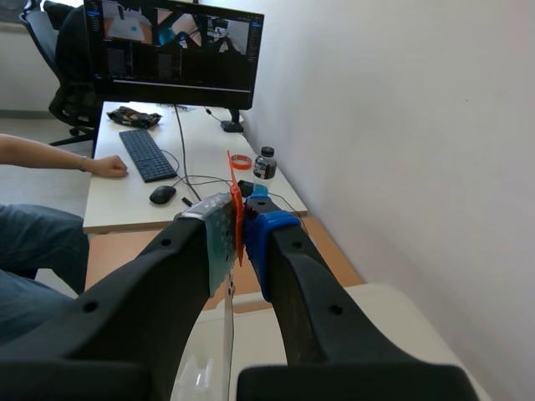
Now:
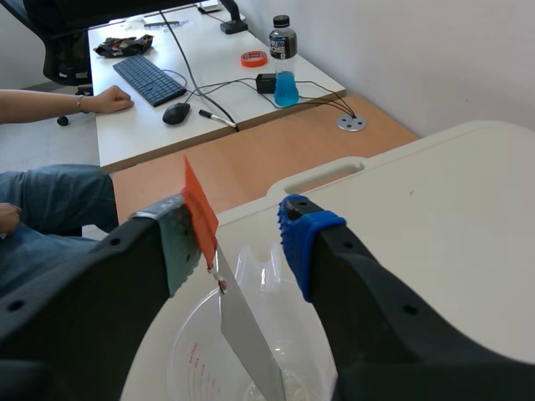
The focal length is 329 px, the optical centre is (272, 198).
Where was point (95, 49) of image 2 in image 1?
[108, 113]
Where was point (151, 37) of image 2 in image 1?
[160, 116]
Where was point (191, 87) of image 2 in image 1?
[182, 173]
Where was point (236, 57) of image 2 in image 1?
[226, 155]
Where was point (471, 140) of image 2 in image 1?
[370, 298]
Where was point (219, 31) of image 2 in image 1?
[218, 126]
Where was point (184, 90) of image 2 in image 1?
[174, 175]
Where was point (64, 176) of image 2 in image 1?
[42, 219]
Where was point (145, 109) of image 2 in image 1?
[137, 183]
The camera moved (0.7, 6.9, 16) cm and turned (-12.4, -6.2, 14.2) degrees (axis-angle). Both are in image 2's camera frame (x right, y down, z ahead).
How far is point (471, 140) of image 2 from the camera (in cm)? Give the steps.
In image 1: (370, 298)
Lens distortion: small
Corrected for the turn = (370, 298) rotated by (12.4, 6.2, -14.2) degrees = (419, 196)
Disparity in y = 196 - 140 = 56 px
Pixels from centre = 196 - 198 = -2 px
Depth = (focal length · move down - pixels from centre · move ahead) / disparity = (329 · 6.9 - (-2) · 16) / 56 = (2270.1 - (-32)) / 56 = 2302.1 / 56 = 41.1 cm
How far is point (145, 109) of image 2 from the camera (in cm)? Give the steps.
In image 1: (137, 183)
Lens distortion: small
Corrected for the turn = (137, 183) rotated by (12.4, 6.2, -14.2) degrees = (166, 142)
Disparity in y = 142 - 109 = 33 px
Pixels from centre = 142 - 198 = -56 px
Depth = (focal length · move down - pixels from centre · move ahead) / disparity = (329 · 6.9 - (-56) · 16) / 33 = (2270.1 - (-896)) / 33 = 3166.1 / 33 = 95.9 cm
